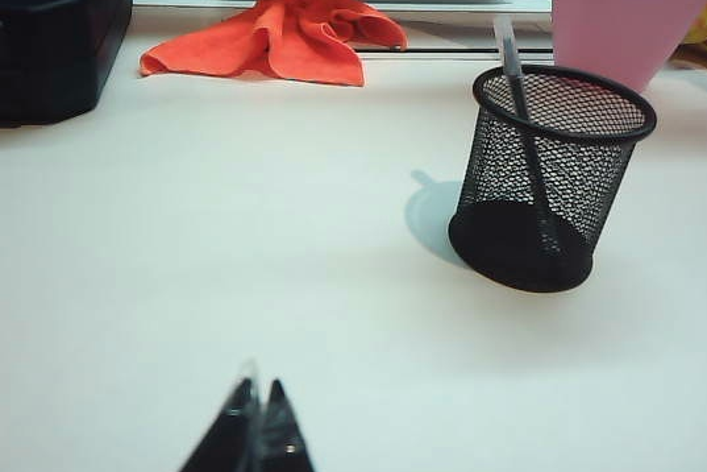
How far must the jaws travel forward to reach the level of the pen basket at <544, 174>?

19.5 centimeters.

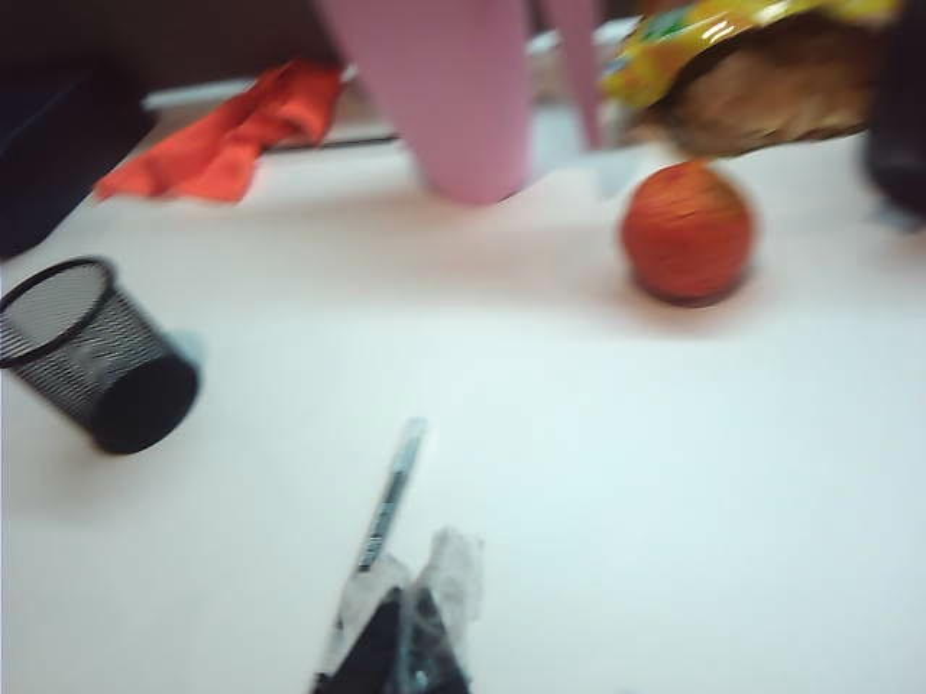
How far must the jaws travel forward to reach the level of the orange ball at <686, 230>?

26.0 centimeters.

